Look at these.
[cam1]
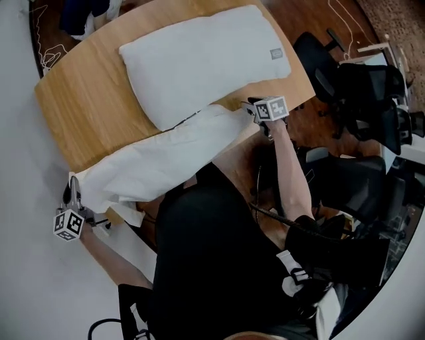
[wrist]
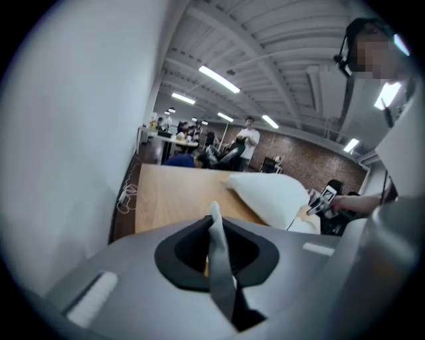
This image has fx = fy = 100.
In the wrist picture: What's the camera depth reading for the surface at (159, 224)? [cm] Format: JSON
{"answer_cm": 23.6}
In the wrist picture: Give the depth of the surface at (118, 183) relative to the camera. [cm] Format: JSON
{"answer_cm": 103.3}
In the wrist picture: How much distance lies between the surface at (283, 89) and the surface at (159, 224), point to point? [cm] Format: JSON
{"answer_cm": 326.0}
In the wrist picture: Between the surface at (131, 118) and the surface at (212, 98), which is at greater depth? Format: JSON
{"answer": "surface at (212, 98)"}
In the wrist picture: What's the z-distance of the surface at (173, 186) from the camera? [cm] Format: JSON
{"answer_cm": 41.8}
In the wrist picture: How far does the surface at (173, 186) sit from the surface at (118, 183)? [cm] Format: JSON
{"answer_cm": 122.1}
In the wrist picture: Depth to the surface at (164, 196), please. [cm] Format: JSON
{"answer_cm": 34.8}
